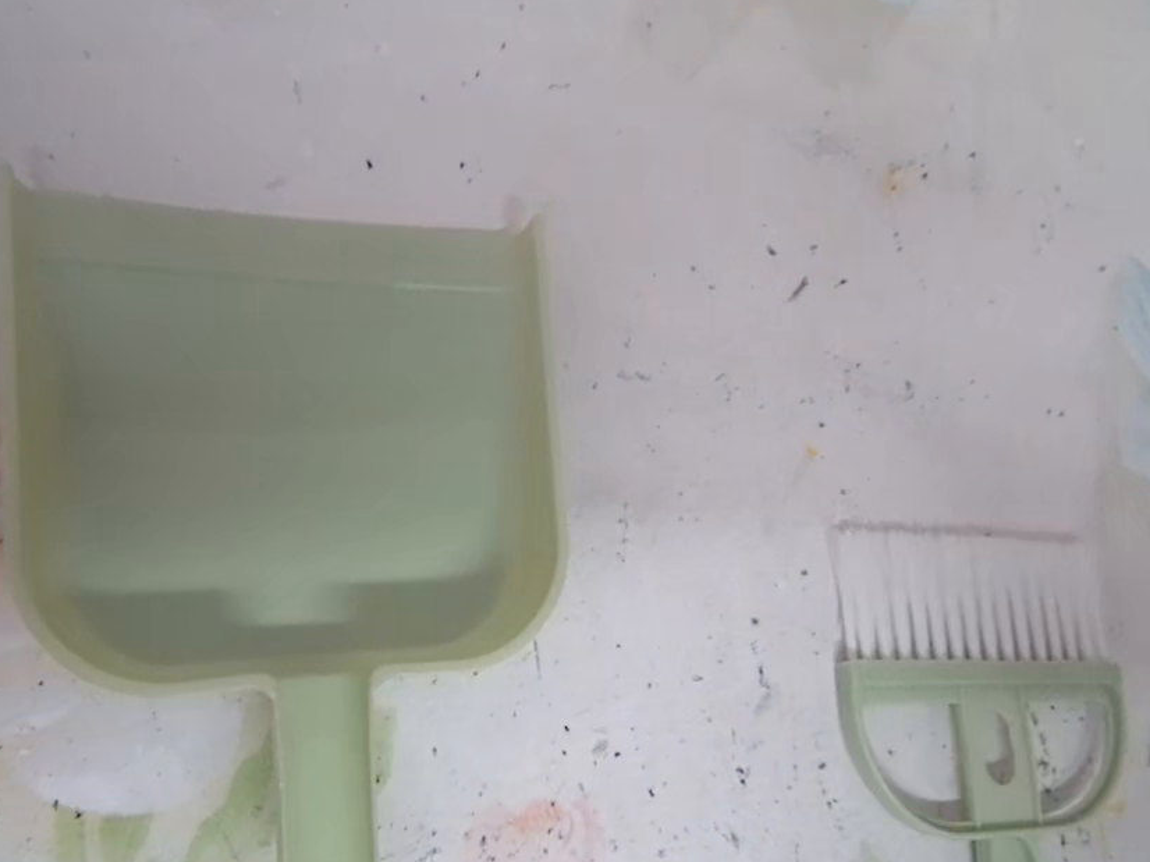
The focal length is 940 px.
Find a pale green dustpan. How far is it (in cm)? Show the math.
Location: (276, 392)
Edge pixels: (40, 635), (520, 638)
Size in the image = √((520 − 40)² + (638 − 635)²) = 480 px
Real size ≈ 10.8 cm
Distance from the camera = focal length × real size ÷ size in the image = 940 × 10.8 ÷ 480 = 21.1 cm
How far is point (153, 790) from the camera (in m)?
0.208
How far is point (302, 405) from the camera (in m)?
0.235
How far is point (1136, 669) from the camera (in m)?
0.329
